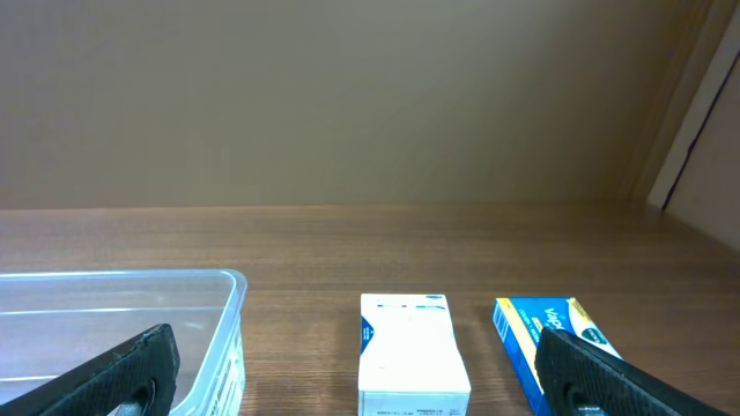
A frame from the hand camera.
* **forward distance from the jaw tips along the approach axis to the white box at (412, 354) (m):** 0.14
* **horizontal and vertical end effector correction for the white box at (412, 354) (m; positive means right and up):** (0.03, -0.15)
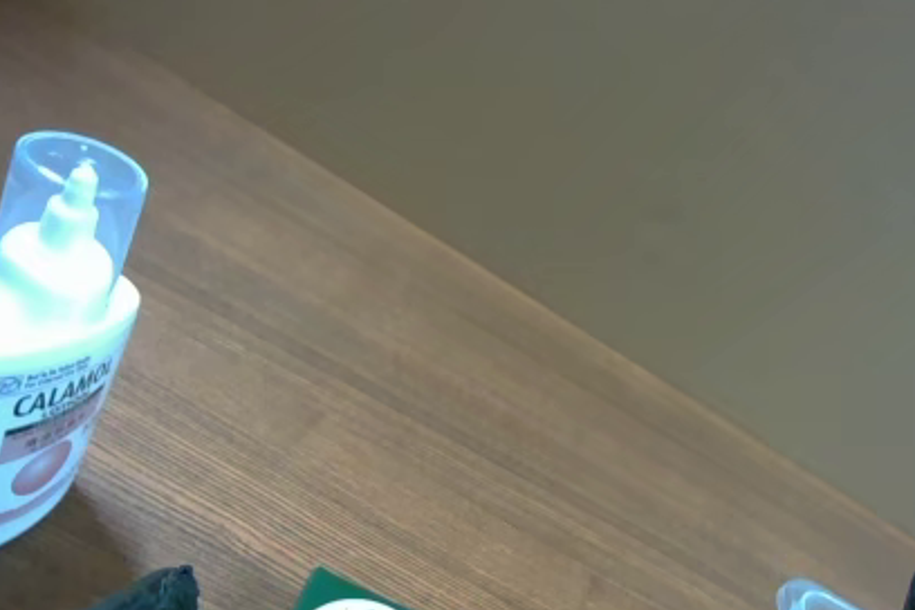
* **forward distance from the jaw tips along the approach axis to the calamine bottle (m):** 0.09
